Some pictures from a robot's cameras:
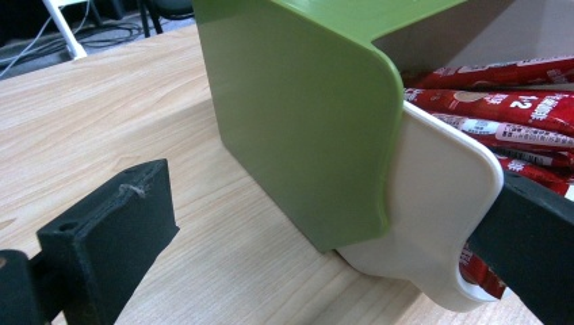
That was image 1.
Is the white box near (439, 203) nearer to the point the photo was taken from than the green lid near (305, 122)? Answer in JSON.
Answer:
{"estimate": true}
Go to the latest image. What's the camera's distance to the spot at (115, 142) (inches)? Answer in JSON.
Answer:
{"estimate_in": 9.3}
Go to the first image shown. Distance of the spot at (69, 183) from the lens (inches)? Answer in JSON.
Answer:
{"estimate_in": 8.2}
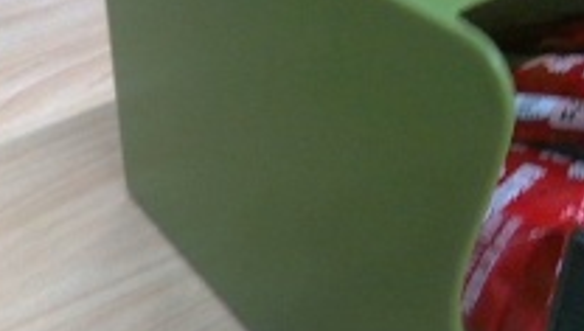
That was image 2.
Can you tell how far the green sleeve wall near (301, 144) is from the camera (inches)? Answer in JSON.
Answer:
{"estimate_in": 5.4}
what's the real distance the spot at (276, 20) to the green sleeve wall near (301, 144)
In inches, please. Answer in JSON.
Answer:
{"estimate_in": 1.1}
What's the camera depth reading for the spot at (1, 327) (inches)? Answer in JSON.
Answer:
{"estimate_in": 7.5}
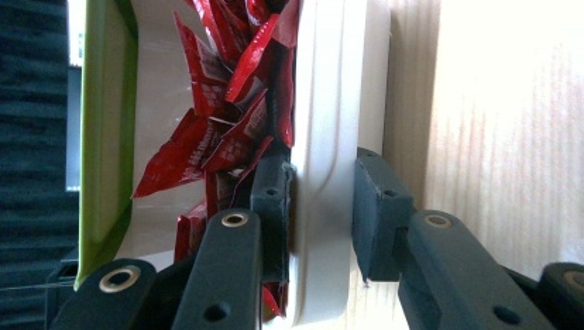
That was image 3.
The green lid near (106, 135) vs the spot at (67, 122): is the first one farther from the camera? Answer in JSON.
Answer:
{"estimate": false}
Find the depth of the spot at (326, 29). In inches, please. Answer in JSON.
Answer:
{"estimate_in": 3.3}
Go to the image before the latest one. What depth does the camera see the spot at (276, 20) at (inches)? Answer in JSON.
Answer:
{"estimate_in": 5.1}
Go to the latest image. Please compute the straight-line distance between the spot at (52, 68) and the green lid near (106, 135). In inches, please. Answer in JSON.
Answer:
{"estimate_in": 83.1}
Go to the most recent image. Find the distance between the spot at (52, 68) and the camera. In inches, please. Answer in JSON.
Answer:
{"estimate_in": 67.9}
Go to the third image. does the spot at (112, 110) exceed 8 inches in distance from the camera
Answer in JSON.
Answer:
{"estimate": false}
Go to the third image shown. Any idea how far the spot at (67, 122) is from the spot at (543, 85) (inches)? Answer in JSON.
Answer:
{"estimate_in": 85.8}
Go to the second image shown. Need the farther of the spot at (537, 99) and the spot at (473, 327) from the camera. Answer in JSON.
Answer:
{"estimate": "spot at (537, 99)"}
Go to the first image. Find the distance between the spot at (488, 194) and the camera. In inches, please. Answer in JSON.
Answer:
{"estimate_in": 2.6}
